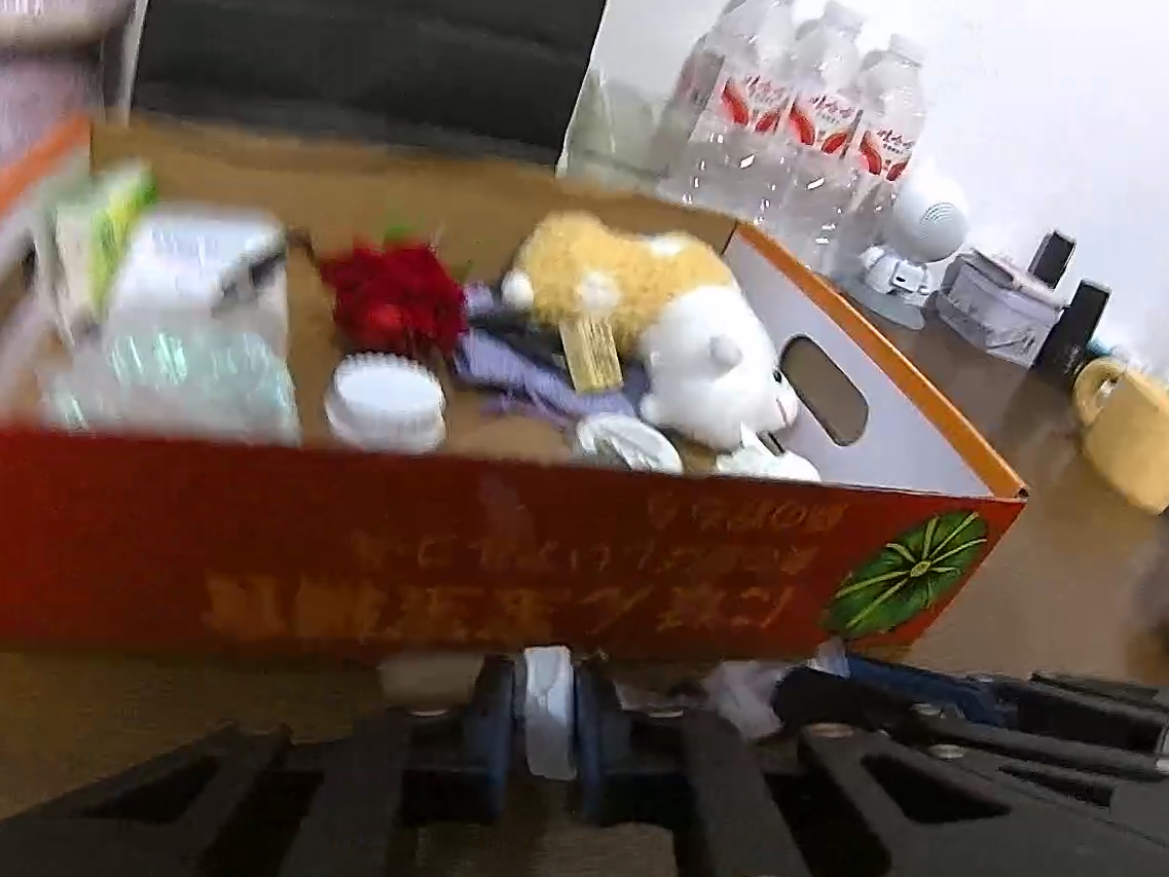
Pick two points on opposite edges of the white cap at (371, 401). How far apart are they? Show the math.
Physical size ≈ 3.9 cm
Endpoints: (326, 397), (443, 408)
Apparent size = √((443 − 326)² + (408 − 397)²) = 118 px
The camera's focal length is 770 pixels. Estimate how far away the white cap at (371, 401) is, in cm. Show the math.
Distance from the camera = focal length × physical size ÷ apparent size = 770 × 3.9 ÷ 118 = 25.4 cm
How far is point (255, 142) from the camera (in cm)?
29.1
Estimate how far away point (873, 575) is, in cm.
21.3
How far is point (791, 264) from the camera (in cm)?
34.1
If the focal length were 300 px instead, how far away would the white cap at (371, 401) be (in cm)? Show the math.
Distance from the camera = focal length × physical size ÷ apparent size = 300 × 3.9 ÷ 118 = 9.9 cm
